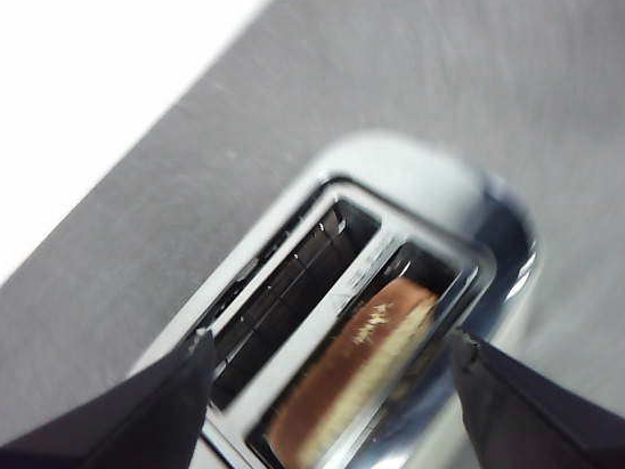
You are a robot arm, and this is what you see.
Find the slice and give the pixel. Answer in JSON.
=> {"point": [354, 371]}
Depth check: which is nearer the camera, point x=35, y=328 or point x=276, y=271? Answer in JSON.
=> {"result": "point x=276, y=271"}
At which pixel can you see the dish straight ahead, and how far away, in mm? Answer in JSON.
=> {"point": null, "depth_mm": null}
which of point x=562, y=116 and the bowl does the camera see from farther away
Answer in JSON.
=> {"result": null}
